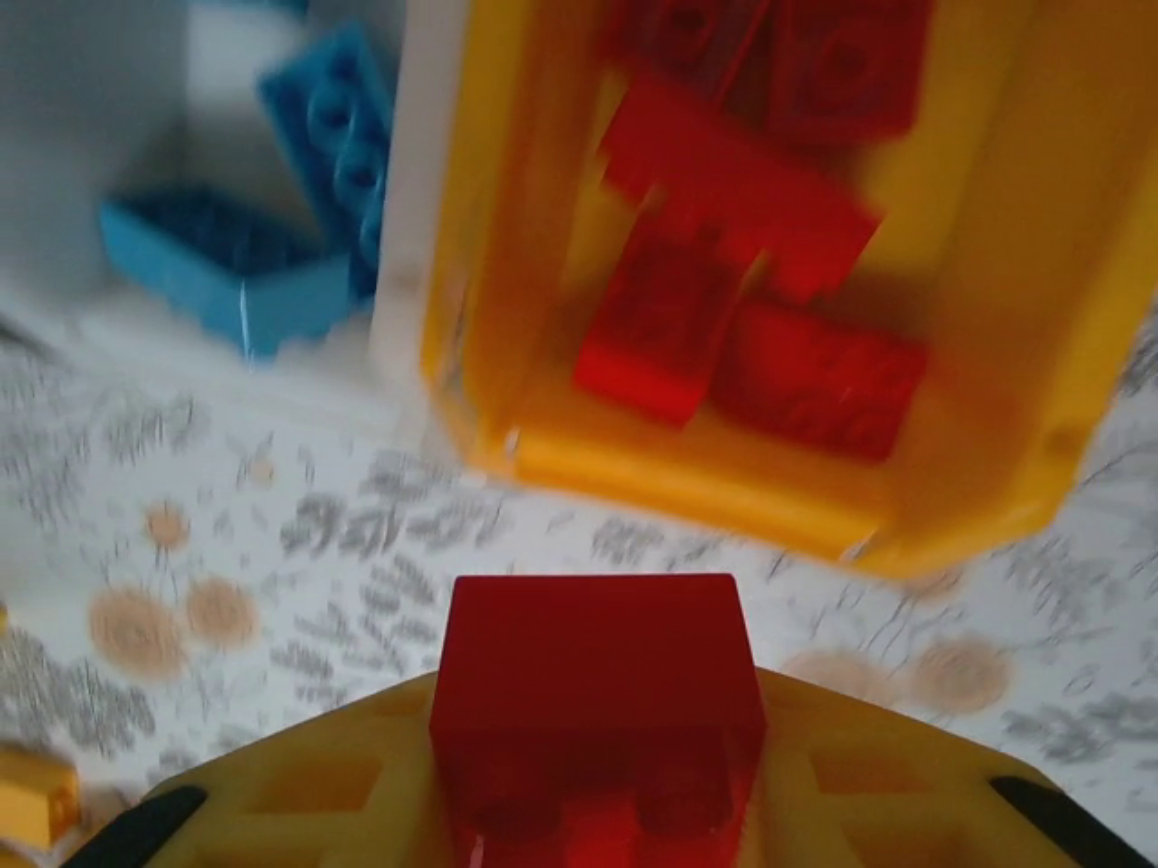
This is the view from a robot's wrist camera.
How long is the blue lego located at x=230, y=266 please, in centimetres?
~6.8 cm
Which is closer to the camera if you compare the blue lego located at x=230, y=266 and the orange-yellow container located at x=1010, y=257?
The orange-yellow container
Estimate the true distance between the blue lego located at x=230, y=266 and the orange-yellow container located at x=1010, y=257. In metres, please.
~0.178 m
